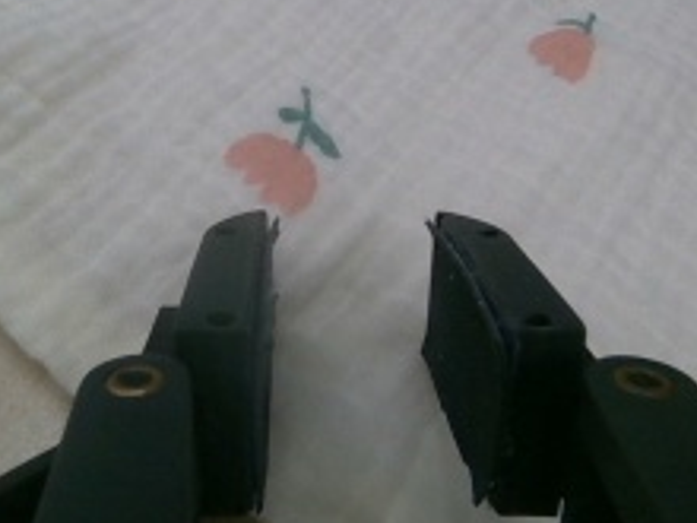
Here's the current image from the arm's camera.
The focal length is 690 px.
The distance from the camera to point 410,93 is 155 mm.
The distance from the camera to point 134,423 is 62 mm.
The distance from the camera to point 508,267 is 85 mm.
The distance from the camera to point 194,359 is 71 mm.
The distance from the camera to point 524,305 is 76 mm.
